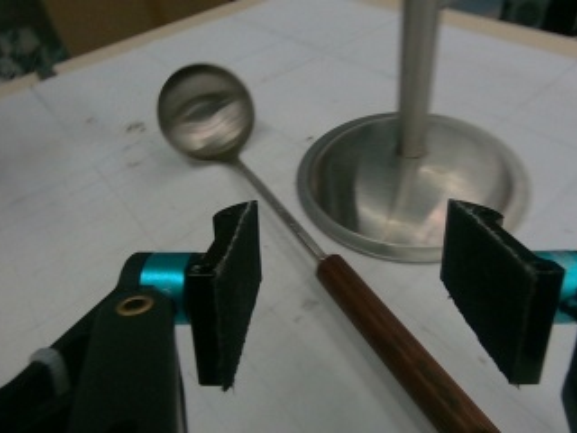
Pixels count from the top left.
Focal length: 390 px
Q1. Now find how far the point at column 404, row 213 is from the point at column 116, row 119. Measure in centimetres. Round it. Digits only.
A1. 28

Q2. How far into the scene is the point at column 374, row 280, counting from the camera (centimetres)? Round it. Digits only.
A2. 20

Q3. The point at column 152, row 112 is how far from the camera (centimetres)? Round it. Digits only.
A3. 36

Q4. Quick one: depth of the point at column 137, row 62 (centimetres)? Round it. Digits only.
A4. 45

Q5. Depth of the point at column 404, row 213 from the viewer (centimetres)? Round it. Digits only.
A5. 23

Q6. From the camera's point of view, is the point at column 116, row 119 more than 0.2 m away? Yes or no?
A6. yes

